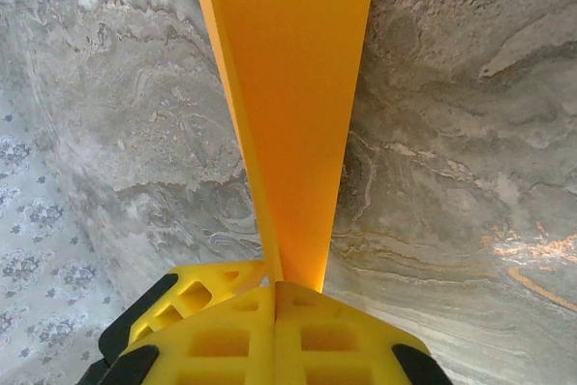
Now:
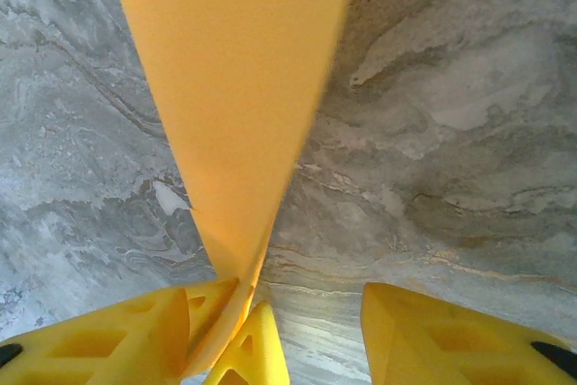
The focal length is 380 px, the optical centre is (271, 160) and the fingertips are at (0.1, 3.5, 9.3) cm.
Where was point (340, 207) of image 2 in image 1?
[450, 193]
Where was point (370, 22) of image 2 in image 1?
[509, 18]
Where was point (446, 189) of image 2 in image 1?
[569, 178]
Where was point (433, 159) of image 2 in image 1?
[558, 148]
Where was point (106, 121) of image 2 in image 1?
[219, 108]
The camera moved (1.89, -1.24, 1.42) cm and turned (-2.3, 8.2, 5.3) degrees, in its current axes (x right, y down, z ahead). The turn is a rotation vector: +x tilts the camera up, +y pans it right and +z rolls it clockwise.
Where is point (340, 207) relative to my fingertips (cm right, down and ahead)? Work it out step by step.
Same point in image 1: (450, 193)
Lens distortion: small
With the camera's turn undone = (450, 193) rotated by (2.3, -8.2, -5.3) degrees = (389, 163)
Disparity in x = 389 − 340 = 49 px
Pixels from centre = 389 − 271 = 118 px
Depth = (focal length × move right − pixels from centre × move ahead) / disparity = (380 × 1.89 − 118 × 1.42) / 49 = (718.2 − 167.56) / 49 = 550.64 / 49 = 11.2 cm
Right of the camera = (x − centre x) × depth / focal length = (340 − 271) × 11.2 / 380 = 2.0 cm
Down from the camera = (y − centre y) × depth / focal length = (207 − 160) × 11.2 / 380 = 1.4 cm
From the fingertips = (right, down, depth) − fingertips = (2.0, 1.4, 11.2) − (0.1, 3.5, 9.3) = (1.9, -2.1, 1.9) cm
Between the fingers? no
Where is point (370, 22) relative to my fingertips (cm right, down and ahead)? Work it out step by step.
Same point in image 1: (509, 18)
Lens distortion: small
With the camera's turn undone = (509, 18) rotated by (2.3, -8.2, -5.3) degrees = (429, -7)
Disparity in x = 429 − 370 = 59 px
Pixels from centre = 429 − 271 = 158 px
Depth = (focal length × move right − pixels from centre × move ahead) / disparity = (380 × 1.89 − 158 × 1.42) / 59 = (718.2 − 224.36) / 59 = 493.84 / 59 = 8.4 cm
Right of the camera = (x − centre x) × depth / focal length = (370 − 271) × 8.4 / 380 = 2.2 cm
Down from the camera = (y − centre y) × depth / focal length = (22 − 160) × 8.4 / 380 = -3.1 cm
From the fingertips = (right, down, depth) − fingertips = (2.2, -3.1, 8.4) − (0.1, 3.5, 9.3) = (2.1, -6.6, -0.9) cm
Between the fingers? no
